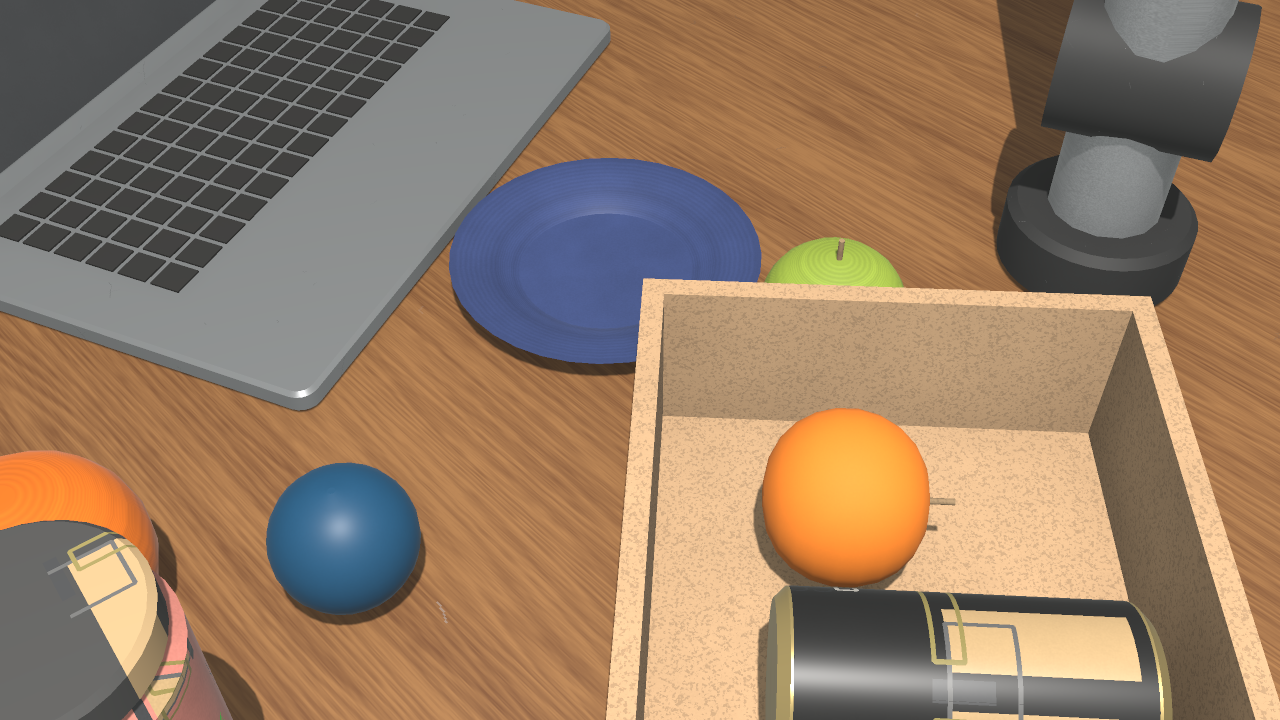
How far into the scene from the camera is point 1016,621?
416 mm

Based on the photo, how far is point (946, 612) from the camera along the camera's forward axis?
1.375ft

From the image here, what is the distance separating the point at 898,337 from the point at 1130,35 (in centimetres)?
15.6

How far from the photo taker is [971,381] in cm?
53.9

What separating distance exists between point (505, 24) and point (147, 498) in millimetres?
369

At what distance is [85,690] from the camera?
1.015ft

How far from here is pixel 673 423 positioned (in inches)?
22.13

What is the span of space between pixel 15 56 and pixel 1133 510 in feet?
1.896

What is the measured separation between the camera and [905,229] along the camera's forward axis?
65.7 centimetres

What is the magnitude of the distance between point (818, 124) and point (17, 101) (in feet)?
1.384

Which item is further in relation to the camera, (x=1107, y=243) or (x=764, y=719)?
(x=1107, y=243)

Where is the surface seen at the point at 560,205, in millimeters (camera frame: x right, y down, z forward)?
(-40, -78, 659)

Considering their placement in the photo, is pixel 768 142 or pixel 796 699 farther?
pixel 768 142

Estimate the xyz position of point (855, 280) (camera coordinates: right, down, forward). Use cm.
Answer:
(9.0, -3.3, 54.4)

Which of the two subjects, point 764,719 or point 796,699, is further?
point 764,719

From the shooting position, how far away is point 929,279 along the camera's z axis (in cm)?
63.1

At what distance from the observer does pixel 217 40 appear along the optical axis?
2.498 ft
